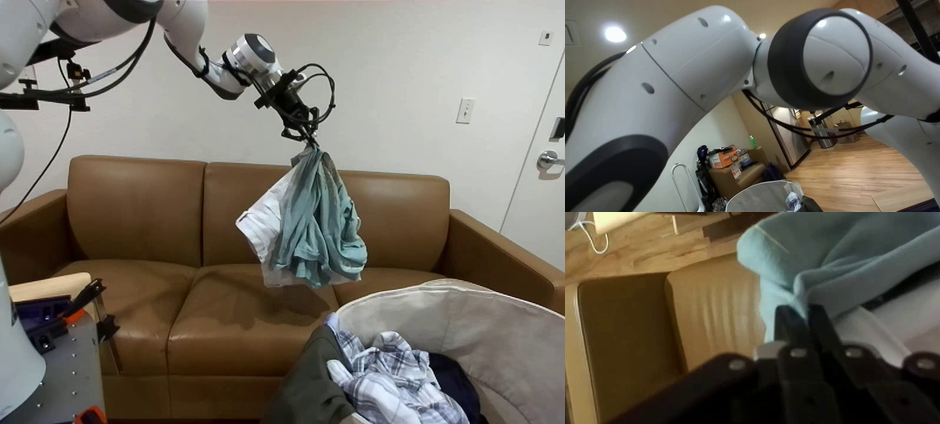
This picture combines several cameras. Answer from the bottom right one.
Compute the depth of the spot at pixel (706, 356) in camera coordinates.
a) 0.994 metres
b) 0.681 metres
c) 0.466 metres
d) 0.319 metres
a
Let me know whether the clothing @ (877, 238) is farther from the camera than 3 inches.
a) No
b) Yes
b
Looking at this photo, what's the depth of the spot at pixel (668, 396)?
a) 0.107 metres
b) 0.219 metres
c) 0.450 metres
a
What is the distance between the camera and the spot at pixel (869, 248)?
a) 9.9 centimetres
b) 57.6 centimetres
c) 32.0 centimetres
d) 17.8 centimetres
d
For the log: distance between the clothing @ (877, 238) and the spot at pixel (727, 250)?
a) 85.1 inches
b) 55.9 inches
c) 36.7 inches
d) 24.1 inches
b
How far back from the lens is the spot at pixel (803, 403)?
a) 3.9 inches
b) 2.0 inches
a
